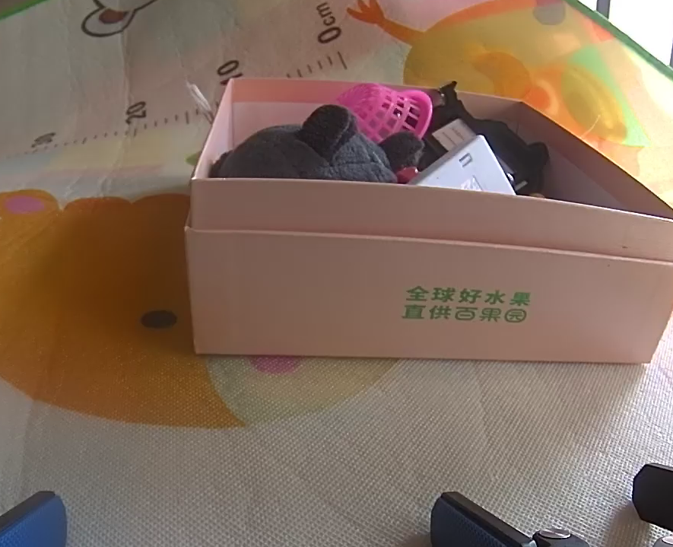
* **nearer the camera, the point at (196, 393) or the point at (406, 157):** The point at (196, 393)
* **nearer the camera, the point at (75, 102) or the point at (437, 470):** The point at (437, 470)
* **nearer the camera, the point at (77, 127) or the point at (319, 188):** The point at (319, 188)
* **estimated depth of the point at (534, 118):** 33.8cm
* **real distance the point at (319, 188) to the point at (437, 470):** 9.6cm
